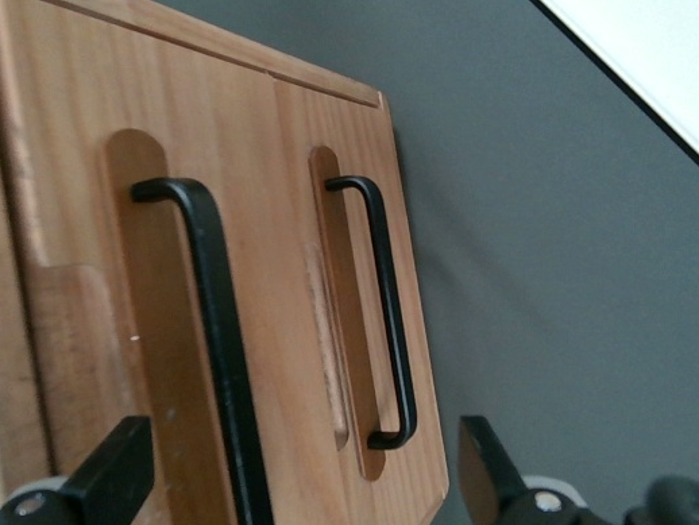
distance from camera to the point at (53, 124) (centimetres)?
16.6 cm
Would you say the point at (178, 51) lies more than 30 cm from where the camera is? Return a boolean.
False
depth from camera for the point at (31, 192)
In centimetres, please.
15.8 cm
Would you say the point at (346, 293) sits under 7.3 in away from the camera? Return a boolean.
False
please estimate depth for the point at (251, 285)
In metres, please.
0.248 m
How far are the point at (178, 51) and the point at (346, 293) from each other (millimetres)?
169 mm
